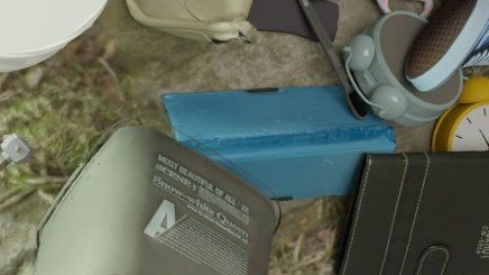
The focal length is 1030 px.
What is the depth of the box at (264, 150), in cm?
107.6
